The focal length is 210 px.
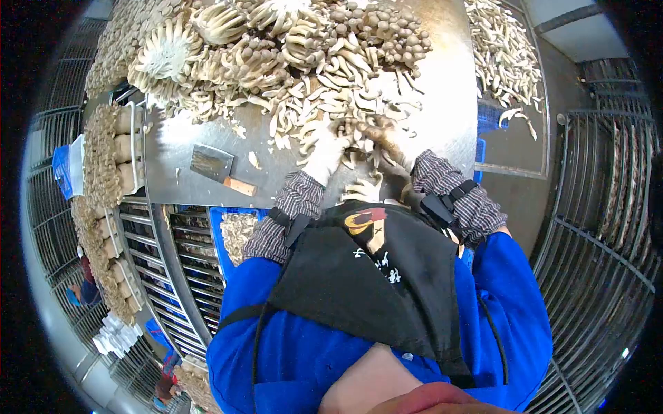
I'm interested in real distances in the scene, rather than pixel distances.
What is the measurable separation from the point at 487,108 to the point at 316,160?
728 mm

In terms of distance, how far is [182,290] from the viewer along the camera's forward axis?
859 mm

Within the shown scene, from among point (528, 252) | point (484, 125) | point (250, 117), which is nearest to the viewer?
point (250, 117)

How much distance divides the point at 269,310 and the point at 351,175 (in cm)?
44.0

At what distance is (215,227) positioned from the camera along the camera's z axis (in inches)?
48.09

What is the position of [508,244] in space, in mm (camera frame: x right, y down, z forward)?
(273, 63, 267)

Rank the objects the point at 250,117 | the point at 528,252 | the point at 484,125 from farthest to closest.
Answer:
the point at 528,252 > the point at 484,125 > the point at 250,117

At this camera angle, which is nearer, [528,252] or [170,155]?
[170,155]

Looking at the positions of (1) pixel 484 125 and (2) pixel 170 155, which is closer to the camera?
(2) pixel 170 155

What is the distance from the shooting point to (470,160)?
562 mm

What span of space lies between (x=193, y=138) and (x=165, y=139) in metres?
0.17

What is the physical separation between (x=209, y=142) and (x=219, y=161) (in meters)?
0.09

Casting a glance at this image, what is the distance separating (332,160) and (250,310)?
0.32m

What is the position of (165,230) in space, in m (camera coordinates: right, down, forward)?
(-0.914, 0.123, 0.797)

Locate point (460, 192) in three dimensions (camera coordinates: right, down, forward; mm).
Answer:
(221, -26, 355)

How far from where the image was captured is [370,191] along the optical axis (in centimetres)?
55.7

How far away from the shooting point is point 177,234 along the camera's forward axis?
1301mm

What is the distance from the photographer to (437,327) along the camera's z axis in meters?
0.18

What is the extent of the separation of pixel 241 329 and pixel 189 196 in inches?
25.94

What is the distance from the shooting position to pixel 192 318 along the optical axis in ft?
2.92

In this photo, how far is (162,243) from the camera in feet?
2.58

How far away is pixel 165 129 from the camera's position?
0.57 metres
